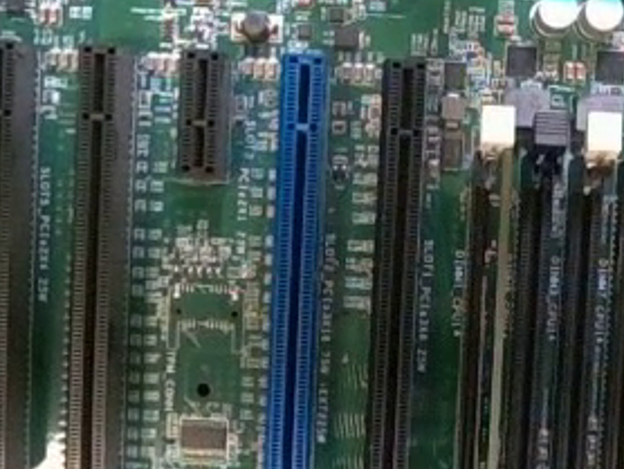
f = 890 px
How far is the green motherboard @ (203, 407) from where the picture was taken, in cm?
18.7 cm.

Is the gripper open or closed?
No gripper can be seen in the photo, so there's no way to tell whether it is open or closed.

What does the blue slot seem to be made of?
The blue slot seems to be made of plastic, with small metal contacts inside.

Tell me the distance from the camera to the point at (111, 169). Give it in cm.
18.4 cm.

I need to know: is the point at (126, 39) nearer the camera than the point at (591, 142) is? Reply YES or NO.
NO.

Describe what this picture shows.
It is a close view of a green computer circuit board with several long black slots, a blue slot, a short black slot, and memory slots with white and dark latches on the right.

